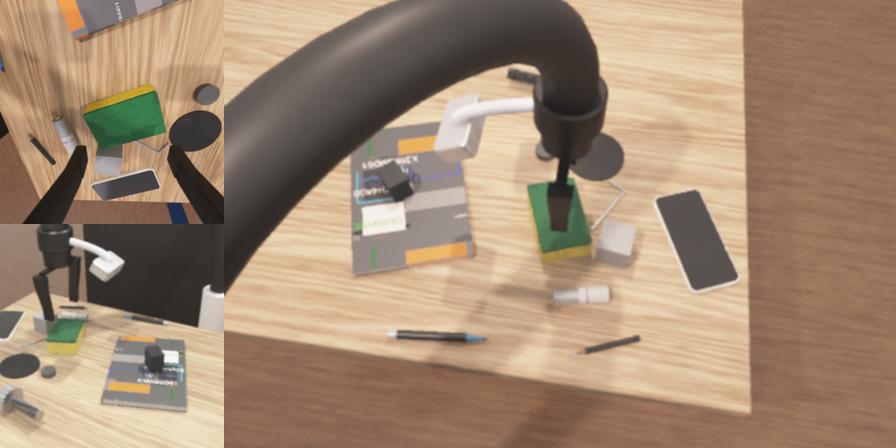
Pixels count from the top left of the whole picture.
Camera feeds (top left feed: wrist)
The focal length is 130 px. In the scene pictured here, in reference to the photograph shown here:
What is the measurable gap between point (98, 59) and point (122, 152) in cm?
14.8

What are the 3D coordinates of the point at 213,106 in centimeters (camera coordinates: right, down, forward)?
(16.3, -0.8, 20.1)

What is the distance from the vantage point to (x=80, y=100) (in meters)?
0.210

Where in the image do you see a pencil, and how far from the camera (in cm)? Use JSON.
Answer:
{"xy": [41, 149], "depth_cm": 25.6}

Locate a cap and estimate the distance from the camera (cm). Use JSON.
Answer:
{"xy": [206, 94], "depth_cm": 18.1}

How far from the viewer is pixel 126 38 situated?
0.166 meters

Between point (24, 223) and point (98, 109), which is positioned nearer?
point (24, 223)

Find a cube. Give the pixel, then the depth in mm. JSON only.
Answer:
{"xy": [108, 160], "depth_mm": 210}

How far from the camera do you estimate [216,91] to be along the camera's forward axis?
0.178 meters

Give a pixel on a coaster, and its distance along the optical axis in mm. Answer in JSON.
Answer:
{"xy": [195, 130], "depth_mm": 220}

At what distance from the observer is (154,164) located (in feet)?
0.883

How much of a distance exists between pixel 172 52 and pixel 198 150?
0.612ft

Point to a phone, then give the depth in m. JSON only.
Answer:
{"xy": [126, 184], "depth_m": 0.291}

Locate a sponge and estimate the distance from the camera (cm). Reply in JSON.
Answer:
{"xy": [125, 117], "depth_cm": 17.6}

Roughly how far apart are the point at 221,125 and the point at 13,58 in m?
0.341

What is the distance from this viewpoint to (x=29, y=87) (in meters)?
0.206

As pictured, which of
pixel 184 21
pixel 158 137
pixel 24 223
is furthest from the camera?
pixel 158 137

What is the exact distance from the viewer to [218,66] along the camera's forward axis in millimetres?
173

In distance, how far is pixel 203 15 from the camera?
5.87 inches

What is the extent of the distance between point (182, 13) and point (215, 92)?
114mm

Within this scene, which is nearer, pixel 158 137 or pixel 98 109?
pixel 98 109

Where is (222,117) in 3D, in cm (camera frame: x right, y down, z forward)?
(18.6, 1.0, 20.9)

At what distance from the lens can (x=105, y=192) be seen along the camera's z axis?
30.9 cm
